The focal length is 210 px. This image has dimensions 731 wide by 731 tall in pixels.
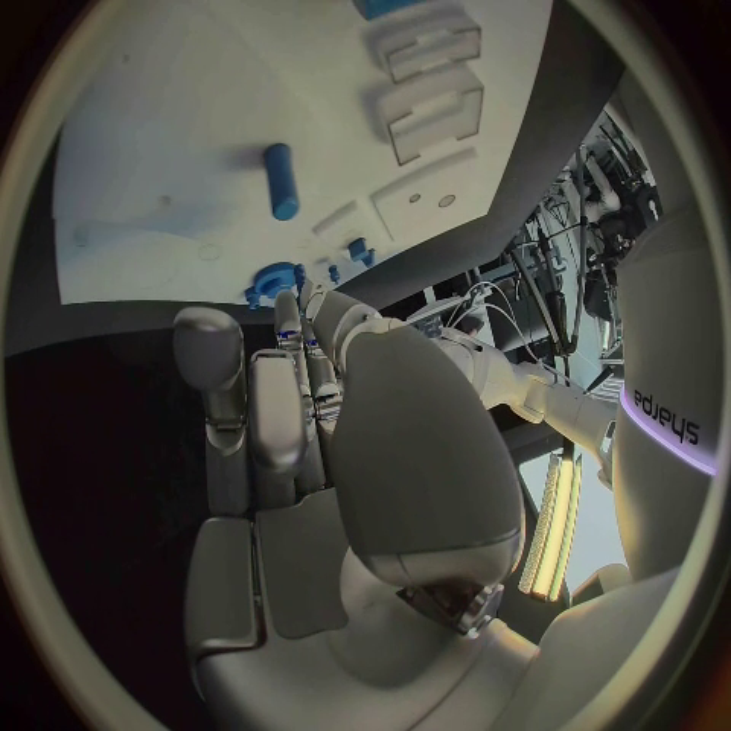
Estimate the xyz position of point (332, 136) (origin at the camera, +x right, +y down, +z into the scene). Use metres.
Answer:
(-0.018, -0.124, 0.105)

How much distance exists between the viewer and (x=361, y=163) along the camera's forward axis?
136mm

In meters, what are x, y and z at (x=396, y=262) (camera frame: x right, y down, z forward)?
(0.072, -0.160, 0.378)

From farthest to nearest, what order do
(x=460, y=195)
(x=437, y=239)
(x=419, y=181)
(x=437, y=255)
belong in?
1. (x=437, y=255)
2. (x=437, y=239)
3. (x=460, y=195)
4. (x=419, y=181)

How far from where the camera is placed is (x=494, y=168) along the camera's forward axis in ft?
0.539

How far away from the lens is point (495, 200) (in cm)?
23.6

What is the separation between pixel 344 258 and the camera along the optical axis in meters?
0.283

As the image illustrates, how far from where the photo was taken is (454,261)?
473 mm

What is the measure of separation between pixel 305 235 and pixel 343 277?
6.17 inches

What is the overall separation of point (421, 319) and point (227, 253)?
1703 mm

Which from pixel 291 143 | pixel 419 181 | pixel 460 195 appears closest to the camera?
pixel 291 143

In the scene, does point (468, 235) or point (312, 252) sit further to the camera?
point (468, 235)

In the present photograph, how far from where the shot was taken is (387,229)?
23.9cm

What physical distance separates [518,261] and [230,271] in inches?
30.16

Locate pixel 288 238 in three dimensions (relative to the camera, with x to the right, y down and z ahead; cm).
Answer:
(-7.5, -10.7, 19.3)

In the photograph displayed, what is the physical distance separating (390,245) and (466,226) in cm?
15.2

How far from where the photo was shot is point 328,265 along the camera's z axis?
0.288m

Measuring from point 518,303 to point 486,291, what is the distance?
0.814 ft

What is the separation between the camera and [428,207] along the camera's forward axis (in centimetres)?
21.4

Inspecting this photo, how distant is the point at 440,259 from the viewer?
439 mm

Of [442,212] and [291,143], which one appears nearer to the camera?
[291,143]

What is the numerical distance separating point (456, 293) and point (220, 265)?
1.693 meters
